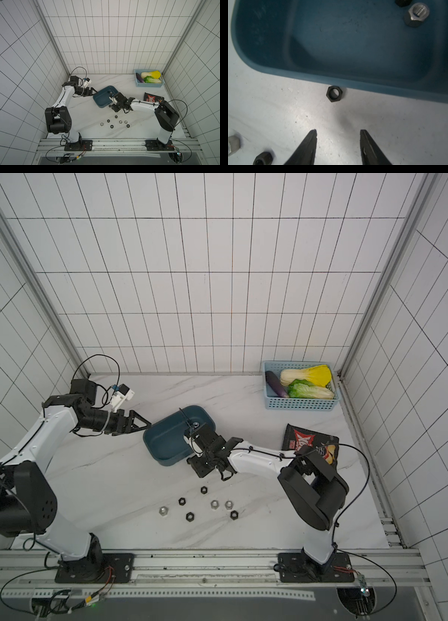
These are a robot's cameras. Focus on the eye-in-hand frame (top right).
The black nut seen at (x=334, y=93), left or right of the fingertips, and how much? Tell me briefly.
Answer: 0.007 m left.
What is the forward (approach-axis) distance from the jaw tips to the black nut seen at (x=334, y=93)? Tell me briefly.
Answer: Something like 0.051 m.
